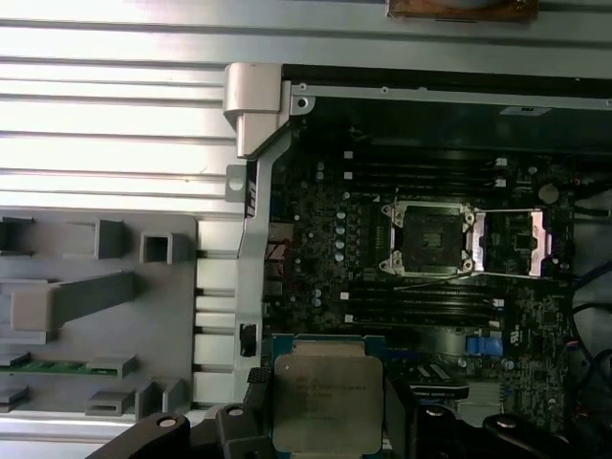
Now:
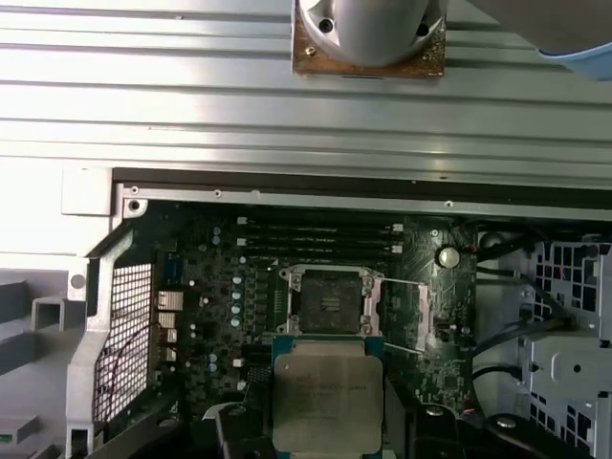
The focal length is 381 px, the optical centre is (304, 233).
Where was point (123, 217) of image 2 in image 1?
[290, 114]
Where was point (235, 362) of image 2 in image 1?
[342, 295]
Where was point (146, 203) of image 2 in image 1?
[314, 100]
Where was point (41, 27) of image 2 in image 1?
out of view
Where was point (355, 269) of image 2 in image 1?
[456, 205]
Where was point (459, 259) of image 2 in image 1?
[558, 196]
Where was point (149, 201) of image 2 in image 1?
[317, 98]
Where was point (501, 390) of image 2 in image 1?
[596, 330]
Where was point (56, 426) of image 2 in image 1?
[154, 365]
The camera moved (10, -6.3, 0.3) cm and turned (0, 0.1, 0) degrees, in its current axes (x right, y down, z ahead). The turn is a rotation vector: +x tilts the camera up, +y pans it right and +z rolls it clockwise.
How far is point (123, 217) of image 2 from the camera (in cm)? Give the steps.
Same point in image 1: (290, 114)
Lens distortion: small
With the camera's turn undone = (290, 114) rotated by (0, -0.1, 0) degrees = (289, 114)
Disparity in x = 289 - 123 = 166 px
Pixels from centre = 289 - 304 = -15 px
Depth = (focal length × move right - pixels from centre × move ahead) / disparity = (381 × 10 - (-15) × 0.3) / 166 = (3810 - (-4.5)) / 166 = 3814.5 / 166 = 23.0 cm
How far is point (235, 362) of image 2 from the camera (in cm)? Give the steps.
Same point in image 1: (342, 295)
Lens distortion: small
With the camera's turn undone = (342, 295) rotated by (0, -0.1, 0) degrees = (341, 295)
Disparity in x = 341 - 235 = 106 px
Pixels from centre = 341 - 304 = 37 px
Depth = (focal length × move right - pixels from centre × move ahead) / disparity = (381 × 10 - 37 × 0.3) / 106 = (3810 - 11.1) / 106 = 3798.9 / 106 = 35.8 cm
